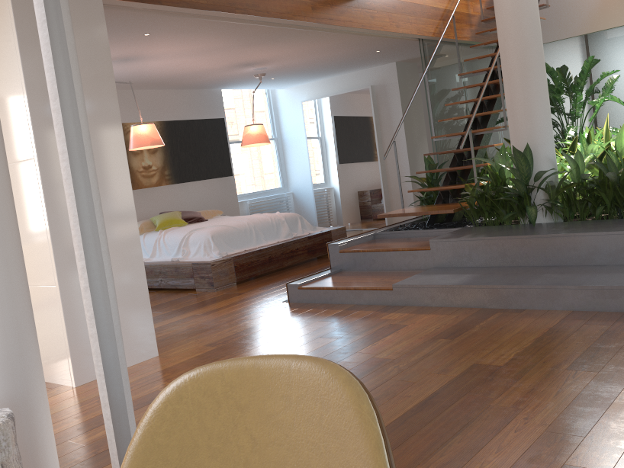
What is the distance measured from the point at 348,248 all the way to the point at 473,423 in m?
3.27

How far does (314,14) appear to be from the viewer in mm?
5748

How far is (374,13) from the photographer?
647 centimetres

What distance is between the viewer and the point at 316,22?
227 inches

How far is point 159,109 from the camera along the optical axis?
8.91m

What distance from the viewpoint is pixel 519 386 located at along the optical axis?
9.70 feet

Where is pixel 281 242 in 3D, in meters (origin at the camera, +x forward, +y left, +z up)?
(7.30, 0.33, -0.09)

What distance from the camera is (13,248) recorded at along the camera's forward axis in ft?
8.34

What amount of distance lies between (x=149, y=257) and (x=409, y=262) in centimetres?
323

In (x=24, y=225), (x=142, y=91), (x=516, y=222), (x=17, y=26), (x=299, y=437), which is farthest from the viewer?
(x=142, y=91)

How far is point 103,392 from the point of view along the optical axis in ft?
7.19

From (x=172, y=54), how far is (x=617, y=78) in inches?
209

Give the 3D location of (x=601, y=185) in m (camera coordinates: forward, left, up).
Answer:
(4.98, -2.12, 0.36)

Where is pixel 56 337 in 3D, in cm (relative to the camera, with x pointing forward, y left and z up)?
(393, 148, -60)

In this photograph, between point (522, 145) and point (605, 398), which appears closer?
point (605, 398)

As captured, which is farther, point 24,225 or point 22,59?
point 24,225

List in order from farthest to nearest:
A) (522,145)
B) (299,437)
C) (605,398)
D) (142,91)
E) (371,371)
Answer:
(142,91)
(522,145)
(371,371)
(605,398)
(299,437)

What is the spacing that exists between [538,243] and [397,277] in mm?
1057

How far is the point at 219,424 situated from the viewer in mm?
1198

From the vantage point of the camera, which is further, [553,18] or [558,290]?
[553,18]

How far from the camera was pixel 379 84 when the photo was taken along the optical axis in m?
9.74

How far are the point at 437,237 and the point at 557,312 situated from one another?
1.42 meters

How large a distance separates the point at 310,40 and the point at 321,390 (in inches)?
244
